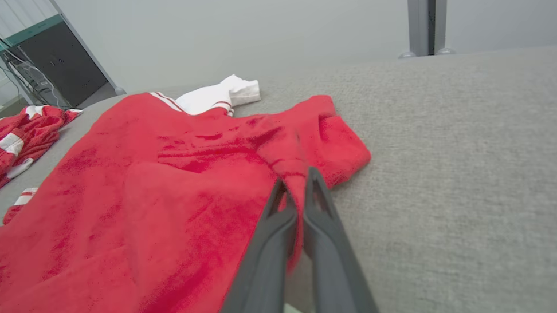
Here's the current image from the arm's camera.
I'd like to know which is nearer the camera: pixel (474, 229) or pixel (196, 18).
pixel (474, 229)
Give me the range from the camera to pixel (122, 228). Measure in cm. A rough figure will do.
approx. 18 cm
Which lies at a shorter distance from the camera: pixel (180, 72) or pixel (545, 52)?
pixel (545, 52)
How much distance separates the camera from pixel (352, 166)? Measure in cm. A rough figure will do.
approx. 16 cm
